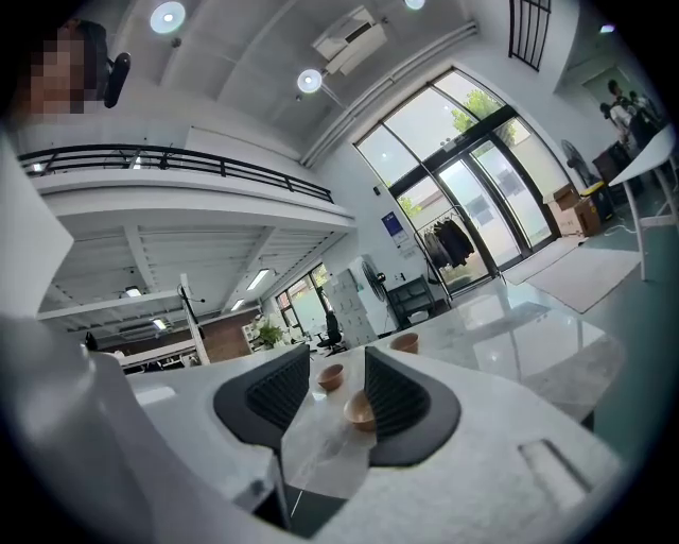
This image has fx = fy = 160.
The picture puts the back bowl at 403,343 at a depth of 0.53 m.
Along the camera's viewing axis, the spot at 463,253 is 2.27 m out.
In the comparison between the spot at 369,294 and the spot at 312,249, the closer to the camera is the spot at 369,294.
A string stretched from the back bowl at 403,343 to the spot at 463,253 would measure 2.61 m.
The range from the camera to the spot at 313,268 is 5.18 m.
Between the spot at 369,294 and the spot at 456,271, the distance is 1.87 m.
